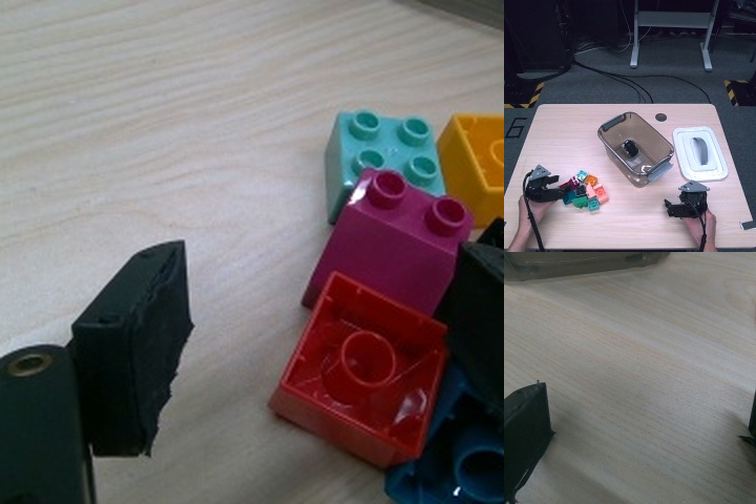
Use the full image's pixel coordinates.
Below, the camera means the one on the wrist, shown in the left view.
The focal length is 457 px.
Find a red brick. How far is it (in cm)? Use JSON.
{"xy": [362, 368], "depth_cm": 10.7}
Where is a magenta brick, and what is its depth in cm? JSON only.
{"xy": [387, 246], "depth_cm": 11.4}
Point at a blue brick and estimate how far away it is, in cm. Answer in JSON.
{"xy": [477, 467], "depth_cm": 10.0}
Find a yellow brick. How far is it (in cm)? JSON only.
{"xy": [503, 158], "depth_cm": 14.8}
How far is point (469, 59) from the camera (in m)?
0.206
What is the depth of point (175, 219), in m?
0.140
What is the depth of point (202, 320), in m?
0.125
